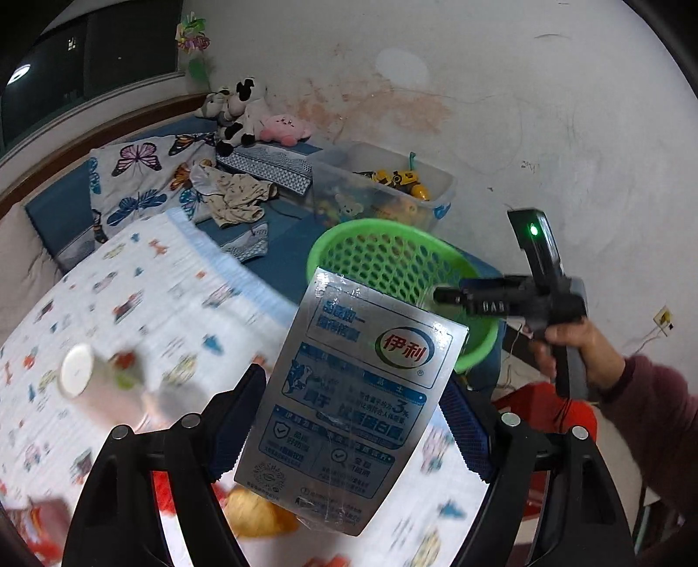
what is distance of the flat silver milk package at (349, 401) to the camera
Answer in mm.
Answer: Somewhere near 100 mm.
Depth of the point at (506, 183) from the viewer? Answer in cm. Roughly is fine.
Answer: Close to 73 cm.
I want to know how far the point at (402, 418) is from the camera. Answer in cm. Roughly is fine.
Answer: About 10 cm.
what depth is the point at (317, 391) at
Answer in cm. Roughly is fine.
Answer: Maybe 10 cm.
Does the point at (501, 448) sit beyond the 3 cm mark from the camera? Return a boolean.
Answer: true
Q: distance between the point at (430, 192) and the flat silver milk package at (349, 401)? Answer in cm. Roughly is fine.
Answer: Straight line: 89 cm.
